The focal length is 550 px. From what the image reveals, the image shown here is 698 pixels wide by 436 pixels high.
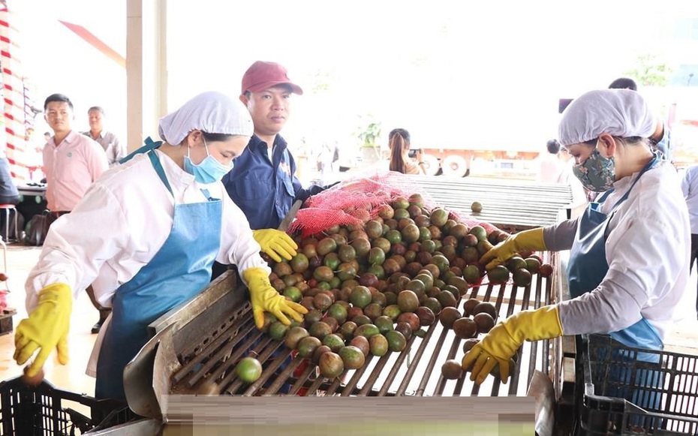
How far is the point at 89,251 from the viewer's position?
5.94ft

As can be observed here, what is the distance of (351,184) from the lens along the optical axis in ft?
10.7

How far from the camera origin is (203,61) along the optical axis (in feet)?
28.2

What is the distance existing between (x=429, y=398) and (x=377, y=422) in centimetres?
9

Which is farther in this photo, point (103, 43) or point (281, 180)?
point (103, 43)

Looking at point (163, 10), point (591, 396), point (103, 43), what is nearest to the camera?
point (591, 396)

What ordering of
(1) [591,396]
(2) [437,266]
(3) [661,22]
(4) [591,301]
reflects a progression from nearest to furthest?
(1) [591,396] < (4) [591,301] < (2) [437,266] < (3) [661,22]

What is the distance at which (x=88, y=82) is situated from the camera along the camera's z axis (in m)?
12.2

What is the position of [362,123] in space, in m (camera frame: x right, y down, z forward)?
(0.34, -2.46, 14.39)

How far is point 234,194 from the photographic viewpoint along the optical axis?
9.61 ft

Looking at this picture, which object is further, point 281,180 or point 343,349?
point 281,180

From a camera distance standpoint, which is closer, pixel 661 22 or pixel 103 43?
pixel 103 43

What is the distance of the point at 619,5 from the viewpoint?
12.4 m

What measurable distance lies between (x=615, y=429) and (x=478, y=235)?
66.7 inches

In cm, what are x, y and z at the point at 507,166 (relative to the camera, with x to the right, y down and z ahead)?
(337, -108, 1175)

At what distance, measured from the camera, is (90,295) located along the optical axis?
14.6ft

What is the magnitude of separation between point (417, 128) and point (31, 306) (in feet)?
37.2

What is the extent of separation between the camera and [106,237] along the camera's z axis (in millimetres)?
1806

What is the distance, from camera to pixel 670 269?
1707 millimetres

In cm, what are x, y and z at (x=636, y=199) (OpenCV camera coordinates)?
(92, -6, 177)

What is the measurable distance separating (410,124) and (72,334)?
9386 millimetres

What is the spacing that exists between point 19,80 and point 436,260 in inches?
389

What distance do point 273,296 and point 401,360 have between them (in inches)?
22.4
